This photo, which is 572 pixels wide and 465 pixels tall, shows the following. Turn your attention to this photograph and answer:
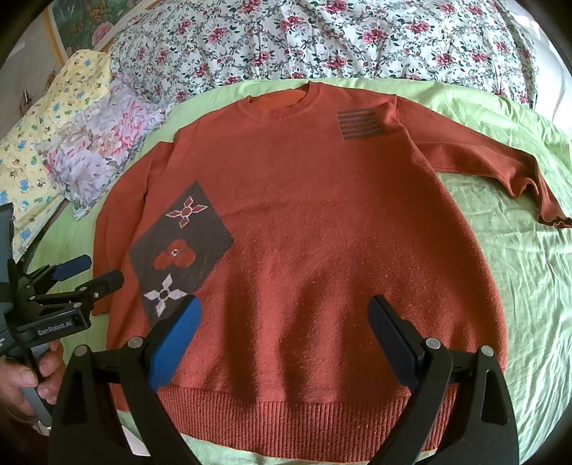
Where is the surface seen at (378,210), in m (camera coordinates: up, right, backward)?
(0.028, 0.102, -0.227)

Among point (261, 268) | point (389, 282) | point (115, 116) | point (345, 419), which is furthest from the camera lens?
point (115, 116)

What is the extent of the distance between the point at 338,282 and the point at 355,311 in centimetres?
3.3

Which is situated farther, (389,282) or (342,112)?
(342,112)

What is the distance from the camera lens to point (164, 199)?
1.037 ft

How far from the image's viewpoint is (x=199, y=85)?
441mm

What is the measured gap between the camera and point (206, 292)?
0.21m

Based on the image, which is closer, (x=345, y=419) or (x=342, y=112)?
(x=345, y=419)

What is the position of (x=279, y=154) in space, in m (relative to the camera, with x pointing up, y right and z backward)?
(0.121, -0.009, -0.310)

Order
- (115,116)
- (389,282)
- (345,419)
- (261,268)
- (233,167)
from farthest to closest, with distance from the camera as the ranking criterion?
(115,116) → (233,167) → (261,268) → (389,282) → (345,419)

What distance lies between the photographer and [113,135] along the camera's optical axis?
0.39m

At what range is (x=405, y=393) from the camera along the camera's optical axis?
118 millimetres

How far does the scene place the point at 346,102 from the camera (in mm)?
337

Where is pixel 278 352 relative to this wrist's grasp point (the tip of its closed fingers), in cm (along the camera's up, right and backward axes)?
(-6.0, -0.7, -3.8)

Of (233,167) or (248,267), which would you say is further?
(233,167)

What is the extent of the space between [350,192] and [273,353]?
7.61 inches

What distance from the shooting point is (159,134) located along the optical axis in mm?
444

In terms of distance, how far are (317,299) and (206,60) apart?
0.56 meters

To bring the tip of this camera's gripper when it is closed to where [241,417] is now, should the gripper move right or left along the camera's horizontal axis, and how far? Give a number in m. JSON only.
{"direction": "left", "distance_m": 0.037}

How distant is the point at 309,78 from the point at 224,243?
40.1cm

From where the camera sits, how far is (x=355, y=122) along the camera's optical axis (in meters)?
0.31

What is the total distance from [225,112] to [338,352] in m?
0.46

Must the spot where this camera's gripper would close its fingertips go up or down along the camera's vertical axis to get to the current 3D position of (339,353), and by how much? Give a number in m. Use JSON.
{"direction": "down", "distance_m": 0.058}

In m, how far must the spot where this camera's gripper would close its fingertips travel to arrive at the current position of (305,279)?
0.08

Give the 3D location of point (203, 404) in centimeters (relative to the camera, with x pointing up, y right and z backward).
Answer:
(-14.6, -7.1, -14.0)

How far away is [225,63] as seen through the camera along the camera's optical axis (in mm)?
385

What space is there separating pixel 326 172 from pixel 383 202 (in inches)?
3.37
